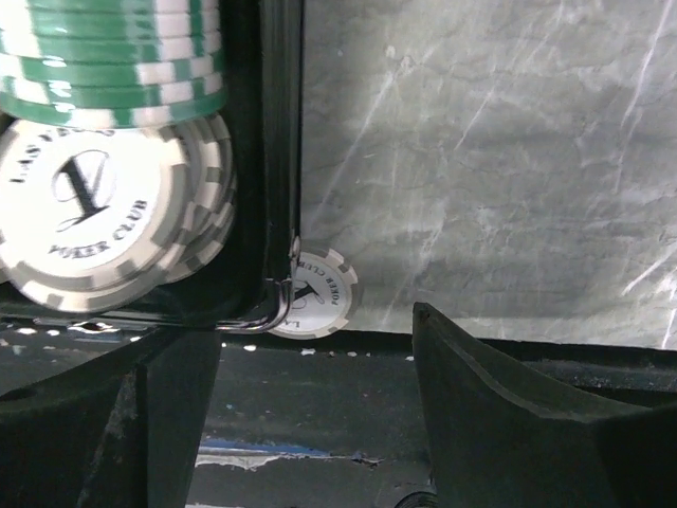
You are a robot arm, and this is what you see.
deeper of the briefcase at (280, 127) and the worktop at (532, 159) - the worktop
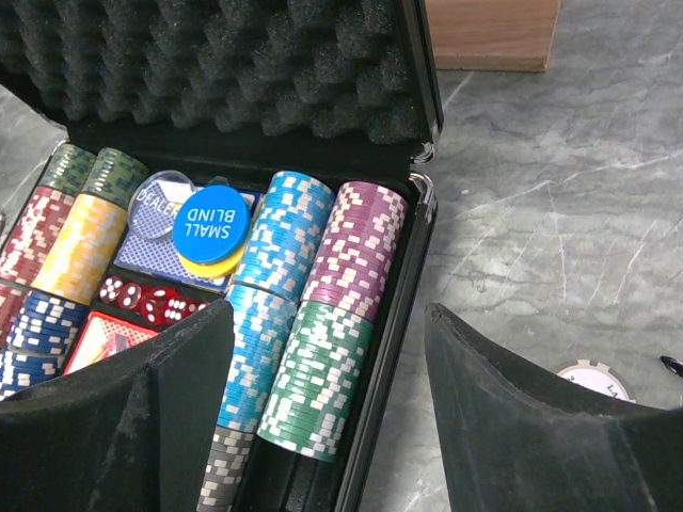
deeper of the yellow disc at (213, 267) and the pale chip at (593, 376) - the yellow disc
